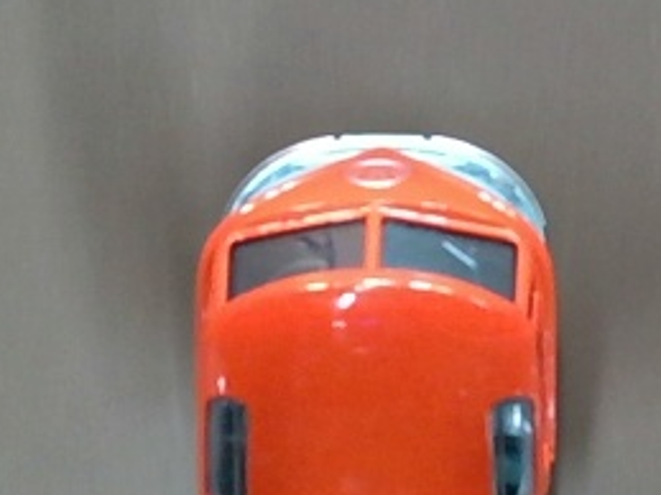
(1) please estimate depth for the bus at (373, 424)
Give it in mm.
Solution: Roughly 115 mm from the viewpoint.
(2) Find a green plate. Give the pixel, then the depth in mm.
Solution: I can't answer that: there isn't a green plate in the photo.
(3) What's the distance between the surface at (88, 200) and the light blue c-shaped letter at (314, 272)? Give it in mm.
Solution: I can't answer that: there isn't a light blue c-shaped letter in the photo.
(4) Find the depth of the surface at (269, 24). Give it in mm.
Solution: The camera is 157 mm from the surface at (269, 24).
(5) Please give distance of the surface at (562, 172) from the surface at (284, 177). Give it in mm.
Solution: Approximately 49 mm.
